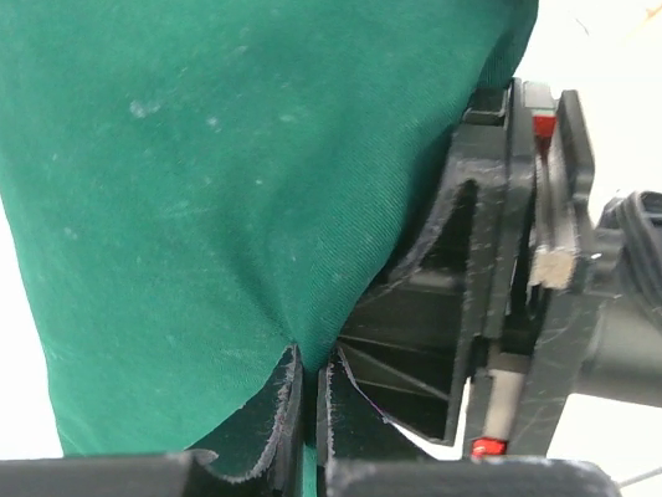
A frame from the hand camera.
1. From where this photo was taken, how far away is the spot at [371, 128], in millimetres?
125 millimetres
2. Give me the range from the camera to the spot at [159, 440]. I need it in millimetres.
191 millimetres
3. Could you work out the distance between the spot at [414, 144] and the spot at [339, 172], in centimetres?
2.0 centimetres
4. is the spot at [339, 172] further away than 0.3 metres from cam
no
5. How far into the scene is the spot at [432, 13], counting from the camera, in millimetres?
123 millimetres
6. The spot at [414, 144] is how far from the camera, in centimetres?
12.1 centimetres
